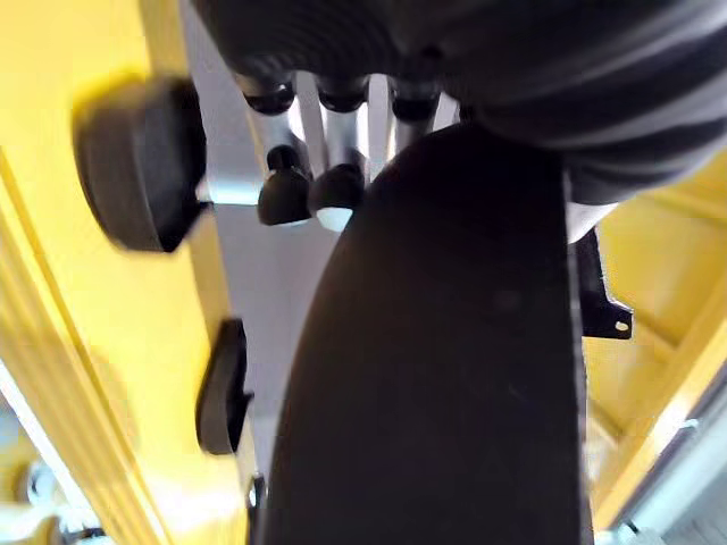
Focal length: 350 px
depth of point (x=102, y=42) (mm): 182
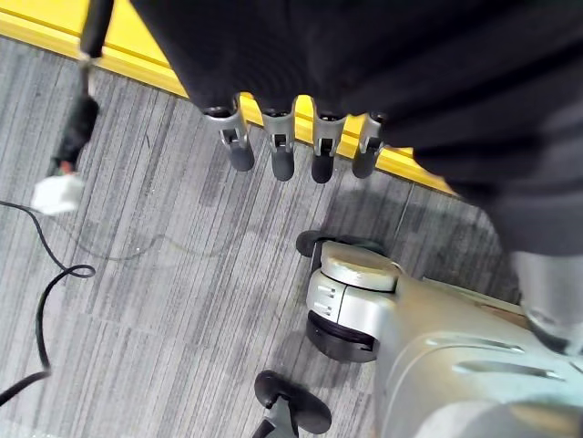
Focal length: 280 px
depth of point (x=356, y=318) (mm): 270
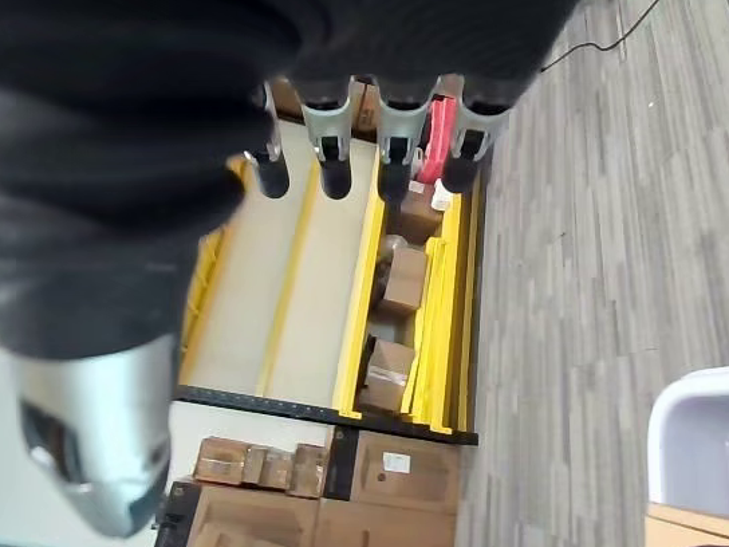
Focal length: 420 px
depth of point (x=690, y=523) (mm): 294
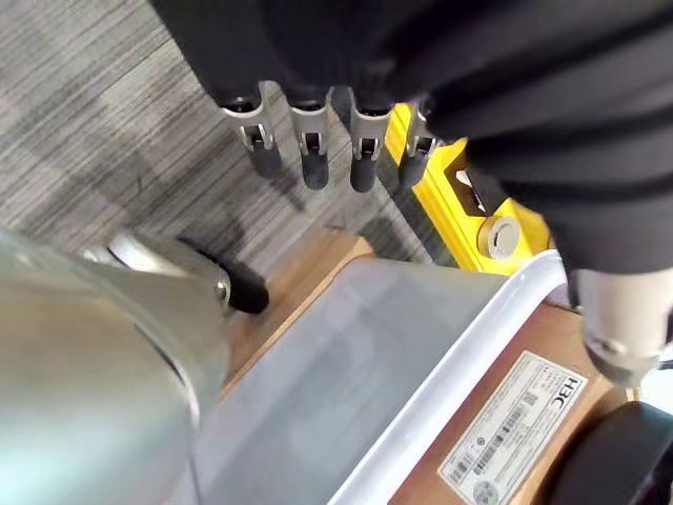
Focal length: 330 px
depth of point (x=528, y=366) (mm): 267
